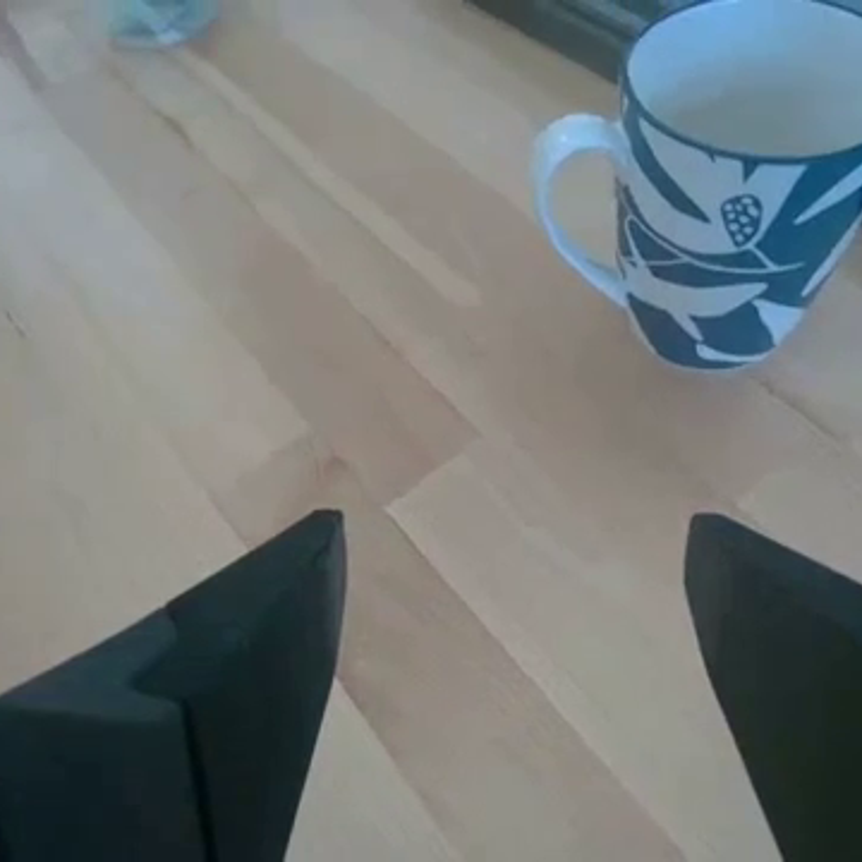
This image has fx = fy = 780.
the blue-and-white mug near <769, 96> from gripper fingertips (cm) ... 23.2
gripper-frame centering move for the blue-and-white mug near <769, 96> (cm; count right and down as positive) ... [10.1, -7.0]
